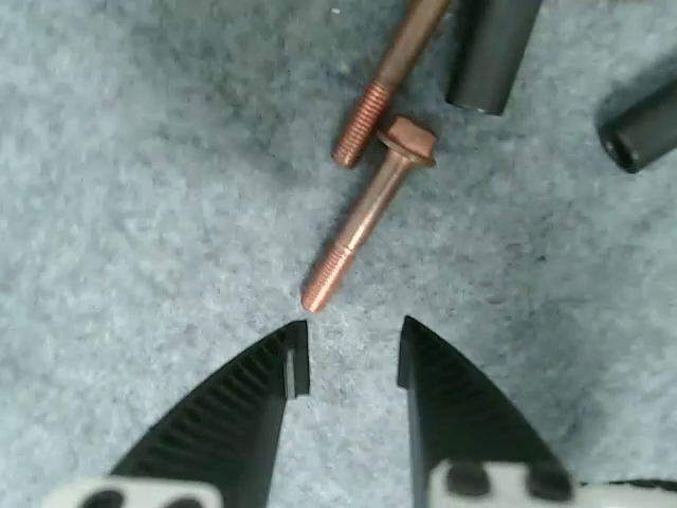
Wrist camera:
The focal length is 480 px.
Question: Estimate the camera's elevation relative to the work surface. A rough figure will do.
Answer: Approximately 16 cm

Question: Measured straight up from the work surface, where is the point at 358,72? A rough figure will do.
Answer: Approximately 0 cm

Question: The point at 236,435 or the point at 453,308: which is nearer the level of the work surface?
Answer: The point at 453,308

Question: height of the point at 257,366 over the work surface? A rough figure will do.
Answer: Approximately 7 cm

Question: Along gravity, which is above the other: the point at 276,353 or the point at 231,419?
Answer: The point at 231,419

